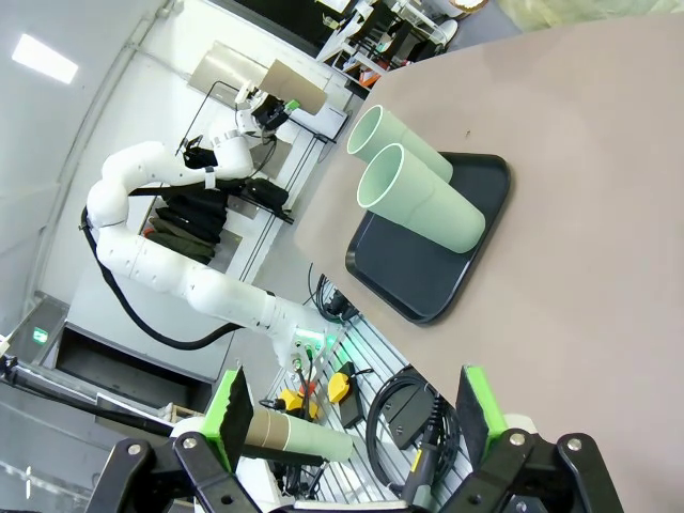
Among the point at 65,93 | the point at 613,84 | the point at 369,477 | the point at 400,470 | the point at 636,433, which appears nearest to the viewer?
the point at 636,433

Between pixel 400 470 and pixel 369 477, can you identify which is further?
pixel 369 477

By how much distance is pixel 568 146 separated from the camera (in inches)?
16.28

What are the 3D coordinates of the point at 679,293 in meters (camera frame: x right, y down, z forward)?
(0.287, 0.023, 0.246)

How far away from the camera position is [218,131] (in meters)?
1.067

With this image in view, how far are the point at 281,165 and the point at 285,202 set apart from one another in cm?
43.2

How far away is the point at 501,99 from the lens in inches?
22.04

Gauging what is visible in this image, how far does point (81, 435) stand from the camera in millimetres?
2890

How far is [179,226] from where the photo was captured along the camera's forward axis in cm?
369.9

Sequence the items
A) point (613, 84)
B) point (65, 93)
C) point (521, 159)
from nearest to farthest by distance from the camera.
1. point (613, 84)
2. point (521, 159)
3. point (65, 93)

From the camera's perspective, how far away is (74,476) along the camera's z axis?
8.336ft

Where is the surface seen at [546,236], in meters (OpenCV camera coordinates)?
(0.228, -0.034, 0.402)

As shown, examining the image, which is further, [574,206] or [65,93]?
[65,93]

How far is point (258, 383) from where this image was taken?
327.2cm

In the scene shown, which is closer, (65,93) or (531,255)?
(531,255)

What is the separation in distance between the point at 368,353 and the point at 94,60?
3.586 metres

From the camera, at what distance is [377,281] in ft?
2.185

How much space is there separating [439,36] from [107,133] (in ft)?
11.300

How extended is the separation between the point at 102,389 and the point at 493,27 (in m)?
5.725

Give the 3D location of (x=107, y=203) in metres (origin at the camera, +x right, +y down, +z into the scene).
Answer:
(-0.534, -0.141, 0.746)

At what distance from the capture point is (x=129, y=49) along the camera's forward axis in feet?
10.349

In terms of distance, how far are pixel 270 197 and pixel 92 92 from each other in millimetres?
2226

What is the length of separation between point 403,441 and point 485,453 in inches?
23.32
